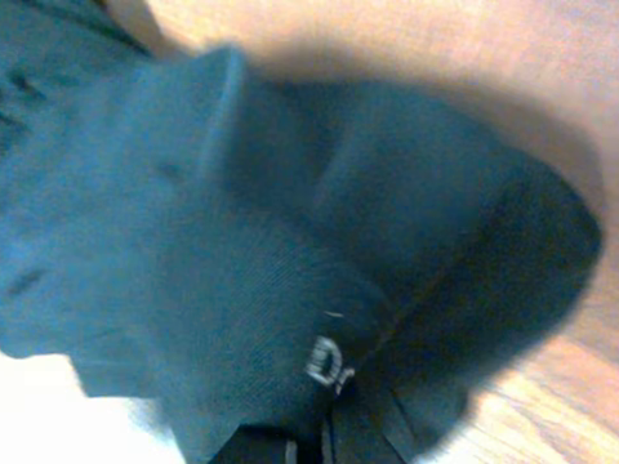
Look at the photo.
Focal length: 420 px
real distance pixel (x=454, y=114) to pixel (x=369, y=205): 0.070m.
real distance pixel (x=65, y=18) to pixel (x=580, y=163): 0.325m.
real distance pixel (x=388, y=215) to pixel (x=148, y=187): 0.134m.
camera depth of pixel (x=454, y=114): 0.213m.
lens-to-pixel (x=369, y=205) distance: 0.193m.
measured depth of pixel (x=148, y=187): 0.234m.
